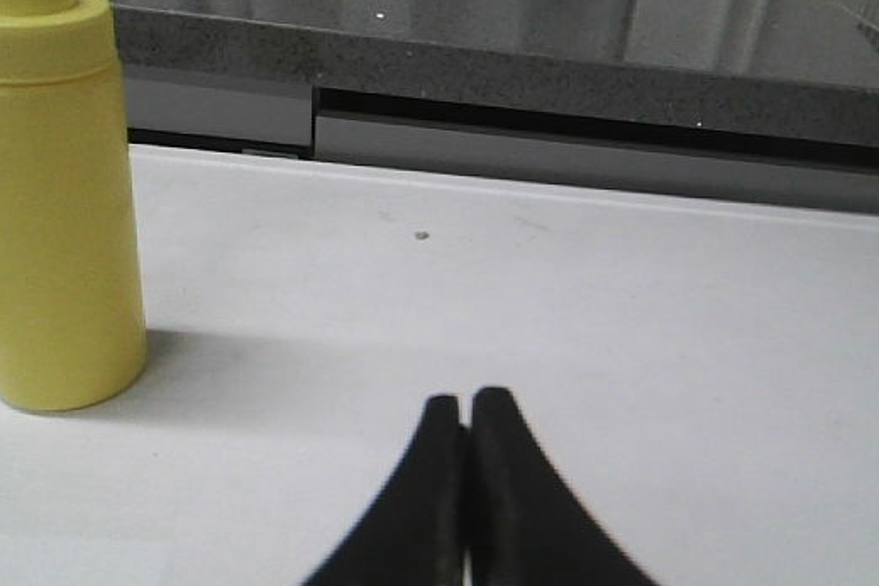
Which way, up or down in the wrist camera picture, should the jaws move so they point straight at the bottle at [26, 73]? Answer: up
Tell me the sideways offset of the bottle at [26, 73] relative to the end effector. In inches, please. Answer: left: 5.9
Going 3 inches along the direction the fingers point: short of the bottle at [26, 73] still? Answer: Yes
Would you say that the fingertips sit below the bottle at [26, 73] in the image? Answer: Yes
